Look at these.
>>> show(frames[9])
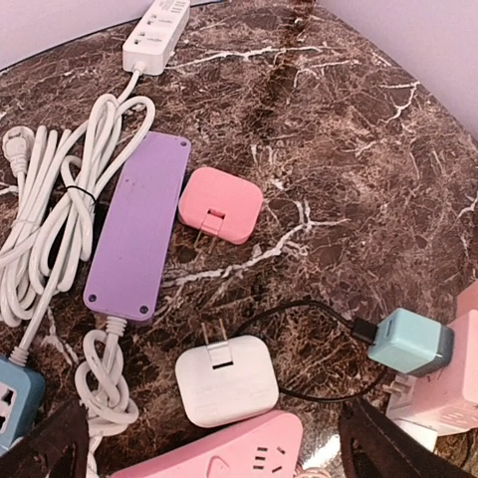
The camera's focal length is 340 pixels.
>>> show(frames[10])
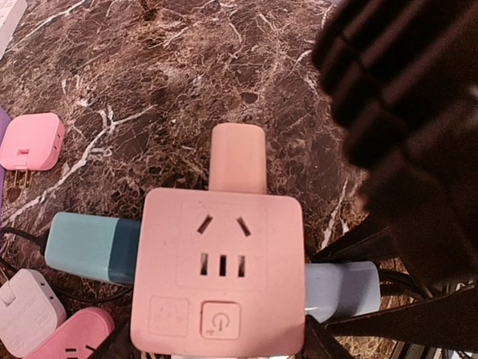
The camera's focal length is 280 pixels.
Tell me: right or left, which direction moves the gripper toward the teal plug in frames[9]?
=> Right.
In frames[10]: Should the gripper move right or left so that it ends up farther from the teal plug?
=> Right.
